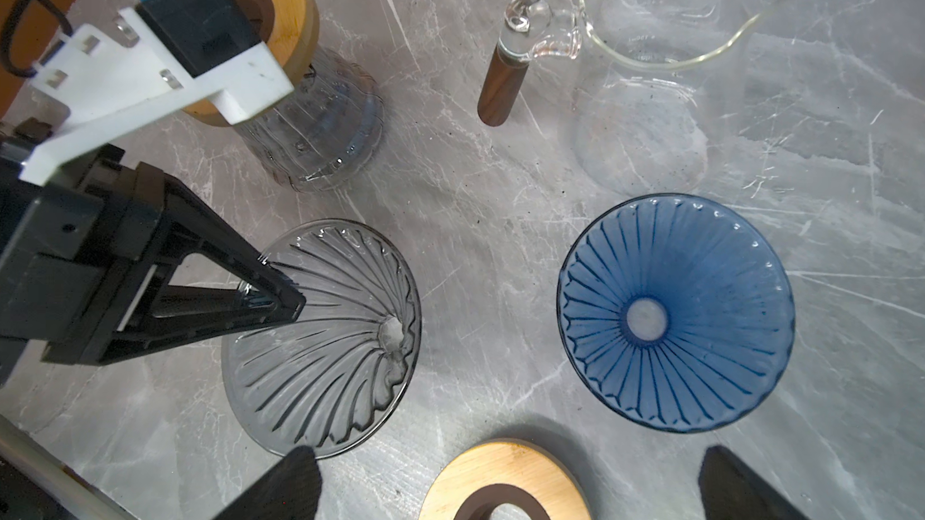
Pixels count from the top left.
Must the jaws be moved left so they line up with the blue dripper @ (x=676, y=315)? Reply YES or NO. NO
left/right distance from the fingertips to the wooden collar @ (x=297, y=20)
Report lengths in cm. 11.8 centimetres to the left
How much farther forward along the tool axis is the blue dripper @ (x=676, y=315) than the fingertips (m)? 0.114 metres
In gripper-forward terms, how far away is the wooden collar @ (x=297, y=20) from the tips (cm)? 18.0 centimetres
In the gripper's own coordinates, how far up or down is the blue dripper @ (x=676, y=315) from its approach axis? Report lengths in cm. 4.0 centimetres down
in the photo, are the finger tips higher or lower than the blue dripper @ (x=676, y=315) lower
